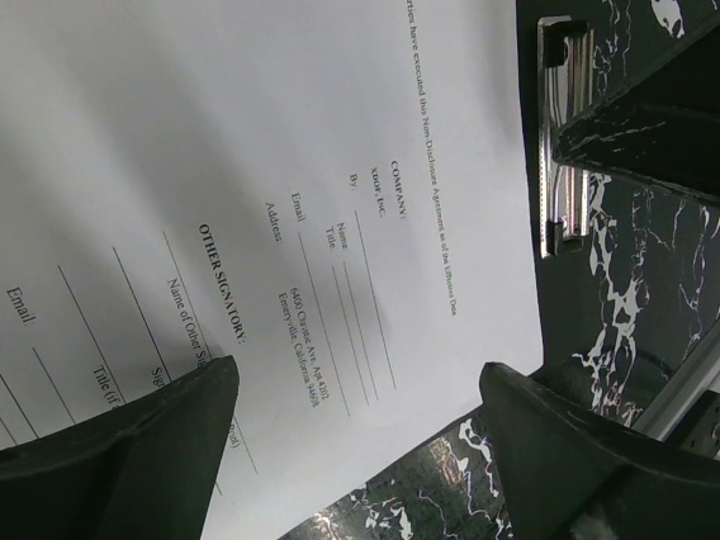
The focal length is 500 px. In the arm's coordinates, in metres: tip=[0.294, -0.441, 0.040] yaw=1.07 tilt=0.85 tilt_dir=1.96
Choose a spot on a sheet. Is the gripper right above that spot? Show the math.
Sheet: pixel (279, 184)
Where the gripper would land: (312, 350)
Error right in the picture ≈ -0.012 m
Error up in the picture ≈ 0.055 m
Picture right, in the arm's axes = (cos(yaw), sin(yaw)) = (cos(1.07), sin(1.07)) = (0.480, 0.877)
Picture up, in the arm's axes = (-sin(yaw), cos(yaw)) = (-0.877, 0.480)
Move = error right × picture right + error up × picture up = -0.012 × (0.480, 0.877) + 0.055 × (-0.877, 0.480) = (-0.054, 0.016) m
Goal = tip + move = (0.294, -0.441) + (-0.054, 0.016) = (0.240, -0.425) m
Distance to move = √((-0.054)² + 0.016²) = 0.056 m
Lined up (within 0.02 m)? 0.056 ≥ 0.02, so no
